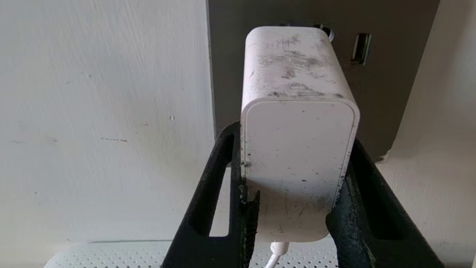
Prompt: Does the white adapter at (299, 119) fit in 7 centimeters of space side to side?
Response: yes

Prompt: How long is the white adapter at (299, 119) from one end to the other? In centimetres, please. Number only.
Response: 7.2

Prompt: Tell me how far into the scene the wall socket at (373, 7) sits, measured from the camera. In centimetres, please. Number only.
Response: 12.8

